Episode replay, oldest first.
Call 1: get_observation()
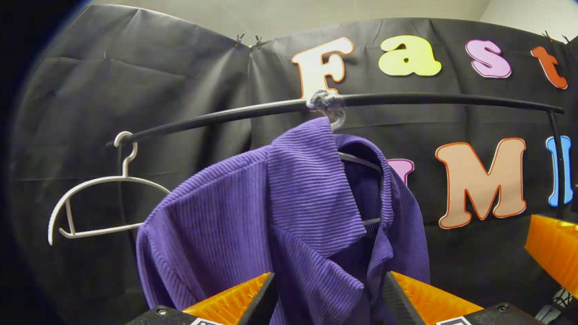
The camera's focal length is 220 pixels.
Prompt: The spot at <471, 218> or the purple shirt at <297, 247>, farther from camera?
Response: spot at <471, 218>

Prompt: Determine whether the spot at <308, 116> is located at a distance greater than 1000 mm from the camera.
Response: No.

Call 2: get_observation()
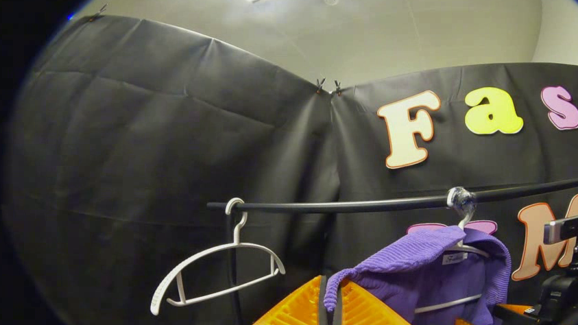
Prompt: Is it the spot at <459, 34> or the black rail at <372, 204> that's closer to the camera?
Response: black rail at <372, 204>

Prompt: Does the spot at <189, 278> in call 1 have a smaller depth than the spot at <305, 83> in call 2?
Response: Yes.

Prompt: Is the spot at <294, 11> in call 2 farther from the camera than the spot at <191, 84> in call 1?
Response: Yes.

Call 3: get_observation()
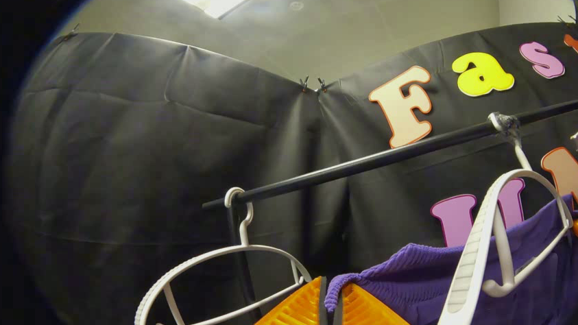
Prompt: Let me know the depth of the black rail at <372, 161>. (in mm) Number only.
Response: 216

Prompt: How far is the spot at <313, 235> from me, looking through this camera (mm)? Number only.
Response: 630

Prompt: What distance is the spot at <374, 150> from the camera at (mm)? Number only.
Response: 751

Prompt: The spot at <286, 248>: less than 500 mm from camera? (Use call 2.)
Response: No.

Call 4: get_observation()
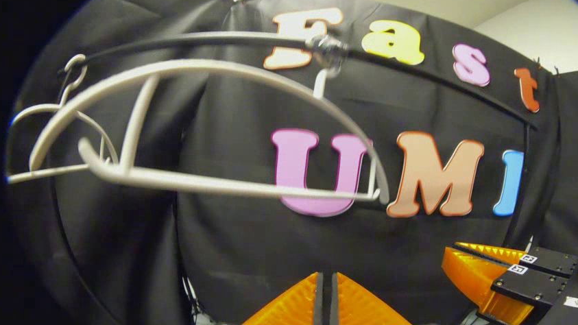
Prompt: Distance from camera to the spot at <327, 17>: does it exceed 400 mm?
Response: Yes.

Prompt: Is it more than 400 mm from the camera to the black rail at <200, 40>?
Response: No.

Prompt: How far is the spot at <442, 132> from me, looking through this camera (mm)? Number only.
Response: 530

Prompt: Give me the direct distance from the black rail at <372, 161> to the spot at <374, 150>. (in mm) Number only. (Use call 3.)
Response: 582

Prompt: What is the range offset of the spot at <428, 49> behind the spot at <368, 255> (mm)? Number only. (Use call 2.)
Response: 356

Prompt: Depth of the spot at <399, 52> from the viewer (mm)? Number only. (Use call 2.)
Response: 1196

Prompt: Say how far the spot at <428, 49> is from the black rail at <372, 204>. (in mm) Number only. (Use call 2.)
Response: 1438

